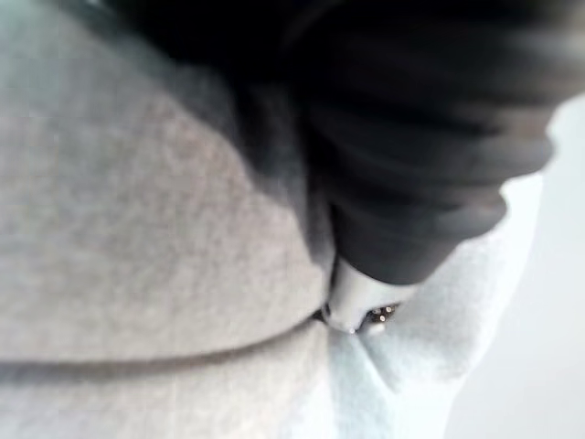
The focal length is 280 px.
The picture puts point (291,251) at a depth of 0.076 m.
Looking through the camera, point (388,187) is about 0.061 m away.
Going straight from point (291,251) to point (388,187) covers 0.031 m.
Of point (428,328) and point (238,275), the one nearer the lens is point (238,275).
In the depth comparison of point (234,125) and point (523,96), the closer one is point (523,96).
